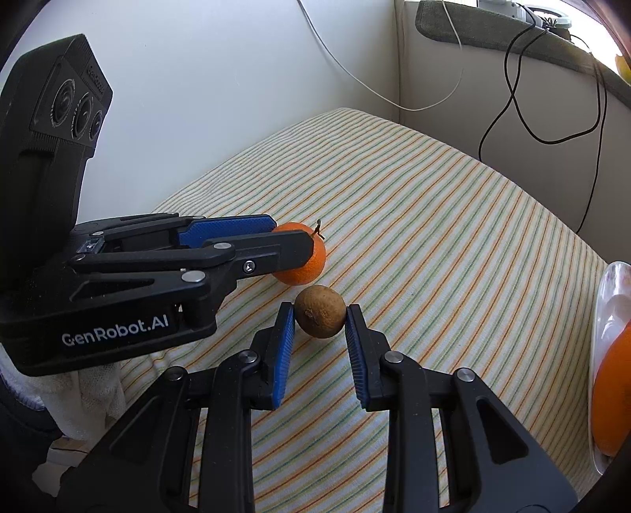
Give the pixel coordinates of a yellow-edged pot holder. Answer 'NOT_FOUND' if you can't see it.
NOT_FOUND
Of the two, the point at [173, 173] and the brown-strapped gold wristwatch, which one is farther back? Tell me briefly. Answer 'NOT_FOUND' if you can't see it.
NOT_FOUND
Measure the straight-line distance from the point at [393, 166] to the point at [309, 364]. Use cm. Answer in a sentence.
The estimated distance from the point at [309, 364] to the point at [393, 166] is 17.9 centimeters.
Camera-to-point at [133, 121] range (cm)? Answer in a sentence.
Relative to the camera, the point at [133, 121] sits at a depth of 17.2 centimeters.
Locate a round brown fruit and estimate the distance from the camera (cm). Answer 'NOT_FOUND' if you can't see it.
[320, 311], 10.9 centimeters
